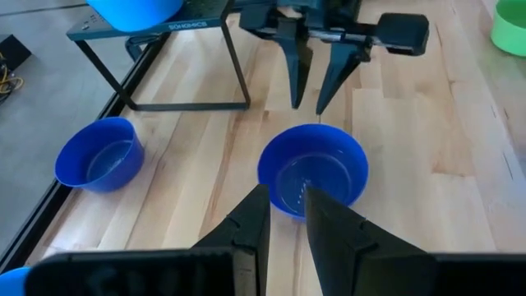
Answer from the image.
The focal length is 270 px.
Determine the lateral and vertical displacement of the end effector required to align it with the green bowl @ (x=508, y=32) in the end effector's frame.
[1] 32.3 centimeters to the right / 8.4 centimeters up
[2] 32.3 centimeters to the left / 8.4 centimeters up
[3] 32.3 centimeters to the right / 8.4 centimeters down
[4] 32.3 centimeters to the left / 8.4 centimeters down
[1] 32.3 centimeters to the right / 8.4 centimeters up

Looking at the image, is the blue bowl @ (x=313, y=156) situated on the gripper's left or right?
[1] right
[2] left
[1] right

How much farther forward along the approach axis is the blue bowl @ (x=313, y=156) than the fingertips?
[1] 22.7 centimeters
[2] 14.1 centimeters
[1] 22.7 centimeters

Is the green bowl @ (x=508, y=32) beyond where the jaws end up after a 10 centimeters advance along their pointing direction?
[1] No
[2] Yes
[2] Yes

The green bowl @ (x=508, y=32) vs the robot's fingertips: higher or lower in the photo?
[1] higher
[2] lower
[1] higher

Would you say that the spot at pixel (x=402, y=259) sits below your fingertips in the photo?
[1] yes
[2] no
[1] yes

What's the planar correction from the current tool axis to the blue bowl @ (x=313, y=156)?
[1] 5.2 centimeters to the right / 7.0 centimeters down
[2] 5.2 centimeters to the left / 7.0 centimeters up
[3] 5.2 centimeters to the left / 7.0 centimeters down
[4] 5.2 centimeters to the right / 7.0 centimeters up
[1] 5.2 centimeters to the right / 7.0 centimeters down

